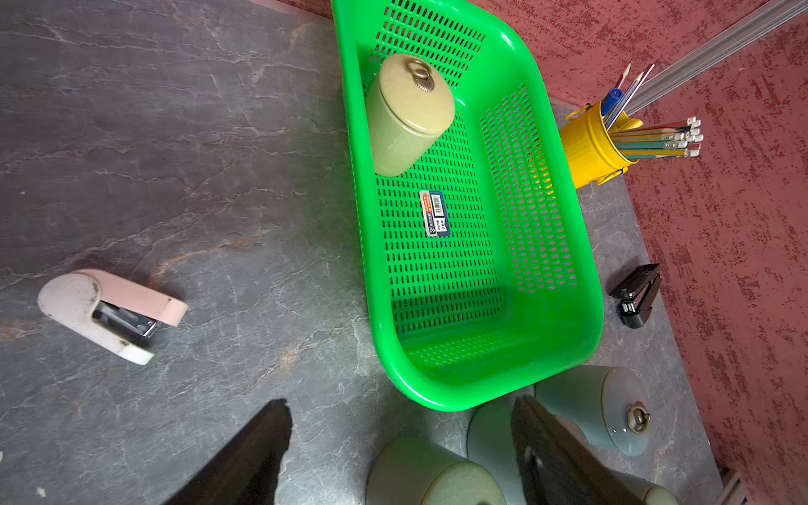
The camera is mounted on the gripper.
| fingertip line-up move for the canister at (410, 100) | right by 0.9 cm, then up by 8.5 cm |
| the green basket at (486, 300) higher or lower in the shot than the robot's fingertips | higher |
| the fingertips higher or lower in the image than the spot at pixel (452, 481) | higher |
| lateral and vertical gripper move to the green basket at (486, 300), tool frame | right by 10.8 cm, then down by 12.5 cm |
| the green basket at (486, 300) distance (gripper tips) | 28.2 cm |
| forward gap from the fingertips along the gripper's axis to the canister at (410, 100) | 21.1 cm |
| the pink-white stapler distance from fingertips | 21.0 cm |
